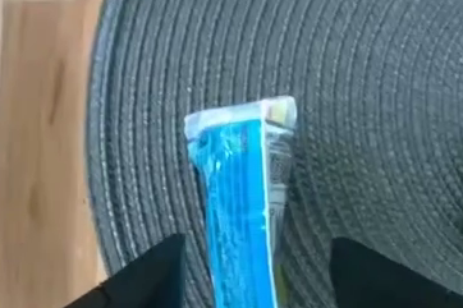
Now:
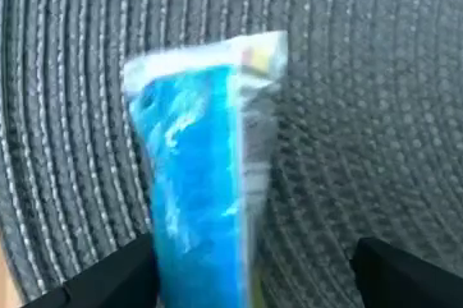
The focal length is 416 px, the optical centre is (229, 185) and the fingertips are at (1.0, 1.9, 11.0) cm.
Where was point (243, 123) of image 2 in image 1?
[269, 157]
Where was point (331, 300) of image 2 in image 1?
[335, 285]
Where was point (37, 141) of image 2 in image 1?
[126, 163]
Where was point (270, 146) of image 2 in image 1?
[287, 173]
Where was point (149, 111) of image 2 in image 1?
[203, 149]
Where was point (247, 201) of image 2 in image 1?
[272, 209]
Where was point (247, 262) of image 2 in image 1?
[271, 253]
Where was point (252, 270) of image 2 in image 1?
[275, 259]
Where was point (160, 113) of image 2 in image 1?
[211, 150]
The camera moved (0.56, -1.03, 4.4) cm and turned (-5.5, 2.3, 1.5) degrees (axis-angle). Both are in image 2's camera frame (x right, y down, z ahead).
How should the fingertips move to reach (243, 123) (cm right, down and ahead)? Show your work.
Match in image 1: (269, 157)
Lens distortion: small
With the camera's turn undone = (269, 157) rotated by (5.5, -2.3, -1.5) degrees = (251, 116)
Shift in x = 251 − 243 = 8 px, too small to triangulate
Depth by eye ≈ 9.2 cm
Right of the camera = (x − centre x) × depth ÷ focal length = (243 − 229) × 9.2 ÷ 416 = 0.3 cm
Down from the camera = (y − centre y) × depth ÷ focal length = (123 − 185) × 9.2 ÷ 416 = -1.4 cm
Offset = (right, down, depth) − fingertips = (0.3, -1.4, 9.2) − (1.0, 1.9, 11.0) = (-0.7, -3.3, -1.8) cm
Is that point where the fingertips would close? no
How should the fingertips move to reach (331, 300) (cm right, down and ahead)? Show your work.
Match in image 1: (335, 285)
Lens distortion: small
With the camera's turn undone = (335, 285) rotated by (5.5, -2.3, -1.5) degrees = (318, 240)
Shift in y = 240 − 300 = -60 px
Pixels from centre = 240 − 185 = 55 px
Depth = (focal length × move down − pixels from centre × move ahead) ÷ shift = (416 × (-1.03) − 55 × 4.4) ÷ (-60) = (-428.48 − 242) ÷ (-60) = -670.48 ÷ (-60) = 11.2 cm
Right of the camera = (x − centre x) × depth ÷ focal length = (331 − 229) × 11.2 ÷ 416 = 2.7 cm
Down from the camera = (y − centre y) × depth ÷ focal length = (300 − 185) × 11.2 ÷ 416 = 3.1 cm
Offset = (right, down, depth) − fingertips = (2.7, 3.1, 11.2) − (1.0, 1.9, 11.0) = (1.7, 1.2, 0.2) cm
Is that point where the fingertips would close? maybe
